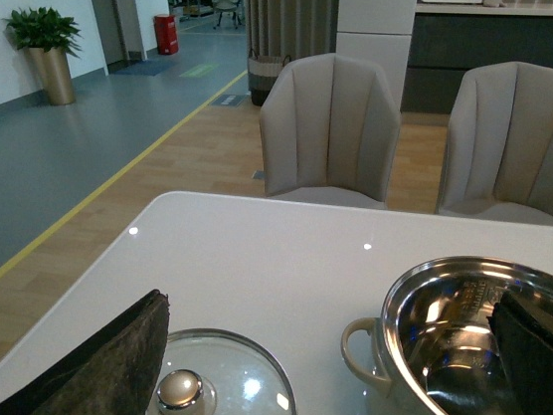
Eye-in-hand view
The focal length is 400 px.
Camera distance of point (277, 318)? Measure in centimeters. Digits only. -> 56.0
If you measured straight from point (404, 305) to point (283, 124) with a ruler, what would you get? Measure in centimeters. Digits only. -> 107.9
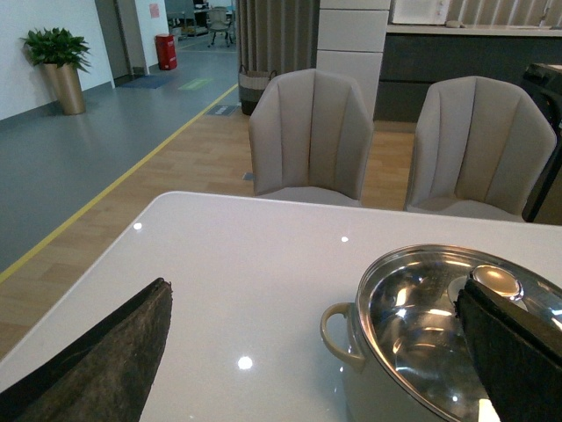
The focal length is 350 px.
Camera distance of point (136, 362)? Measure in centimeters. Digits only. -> 8.1
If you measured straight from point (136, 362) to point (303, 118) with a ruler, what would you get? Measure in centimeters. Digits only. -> 139.8
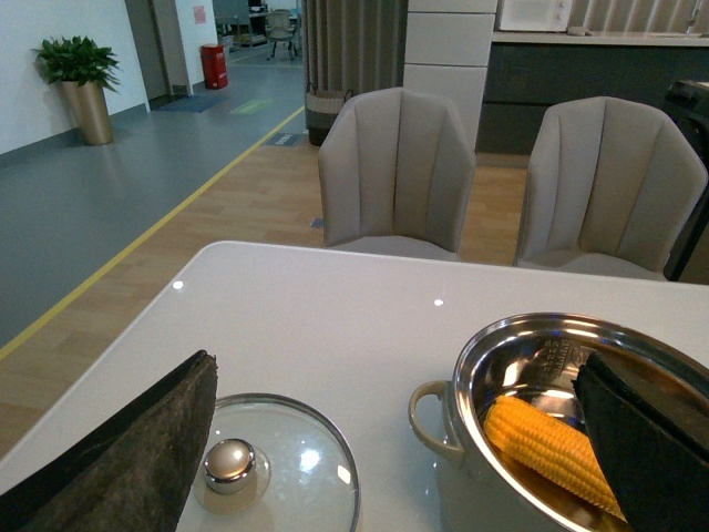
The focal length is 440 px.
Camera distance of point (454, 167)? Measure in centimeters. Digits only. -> 133.0
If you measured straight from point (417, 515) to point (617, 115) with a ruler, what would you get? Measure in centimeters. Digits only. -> 125.0
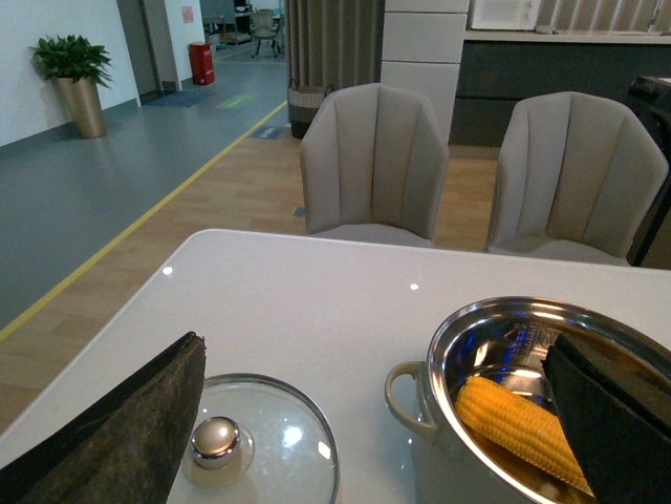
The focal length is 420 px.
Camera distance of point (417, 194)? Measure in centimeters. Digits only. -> 140.9
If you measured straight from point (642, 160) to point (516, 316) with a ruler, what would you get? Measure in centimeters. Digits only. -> 107.0
